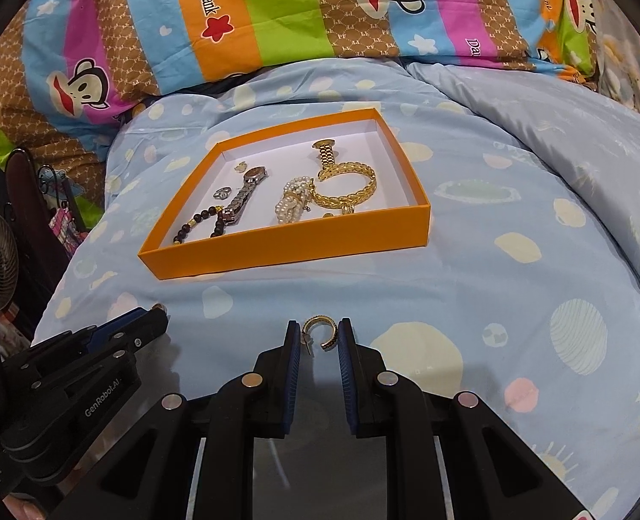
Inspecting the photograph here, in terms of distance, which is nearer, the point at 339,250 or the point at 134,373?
the point at 134,373

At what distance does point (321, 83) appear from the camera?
0.409 metres

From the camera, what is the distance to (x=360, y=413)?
0.213ft

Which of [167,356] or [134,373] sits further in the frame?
[167,356]

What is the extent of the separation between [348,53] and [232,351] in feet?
1.881

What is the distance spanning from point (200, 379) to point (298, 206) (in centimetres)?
13.9

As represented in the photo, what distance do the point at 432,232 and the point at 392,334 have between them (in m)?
0.077

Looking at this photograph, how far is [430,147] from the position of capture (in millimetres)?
239

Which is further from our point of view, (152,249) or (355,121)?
(355,121)

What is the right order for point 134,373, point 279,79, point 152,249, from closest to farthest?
point 134,373, point 152,249, point 279,79

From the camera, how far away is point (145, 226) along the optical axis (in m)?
0.266

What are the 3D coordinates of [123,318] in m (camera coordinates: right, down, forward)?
(-0.135, 0.039, 0.141)

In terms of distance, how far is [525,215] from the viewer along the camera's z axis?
151 millimetres

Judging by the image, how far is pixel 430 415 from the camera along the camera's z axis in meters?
0.063

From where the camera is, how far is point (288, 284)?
0.157m

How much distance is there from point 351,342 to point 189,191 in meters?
0.232

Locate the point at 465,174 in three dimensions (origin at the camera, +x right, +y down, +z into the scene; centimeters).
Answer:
(12.7, -7.5, 19.7)

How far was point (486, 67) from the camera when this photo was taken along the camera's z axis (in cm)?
41.6

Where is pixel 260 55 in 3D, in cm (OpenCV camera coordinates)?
(-12.1, -42.2, 41.3)

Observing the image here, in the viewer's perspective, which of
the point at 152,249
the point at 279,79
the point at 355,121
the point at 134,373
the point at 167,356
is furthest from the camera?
the point at 279,79

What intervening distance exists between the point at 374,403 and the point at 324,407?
4.6cm

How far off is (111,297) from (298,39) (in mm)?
560

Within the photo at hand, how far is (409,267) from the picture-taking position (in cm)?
14.6
